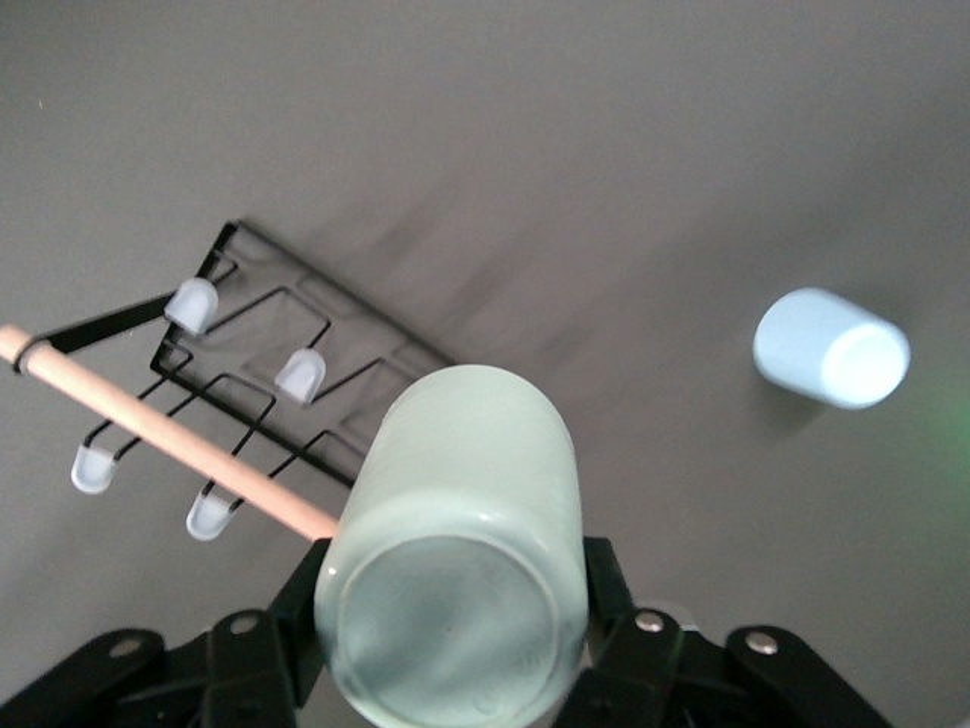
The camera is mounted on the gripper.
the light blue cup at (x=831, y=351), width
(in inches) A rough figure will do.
About 4 inches across.
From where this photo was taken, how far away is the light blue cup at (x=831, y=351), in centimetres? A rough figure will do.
38 centimetres from the camera.
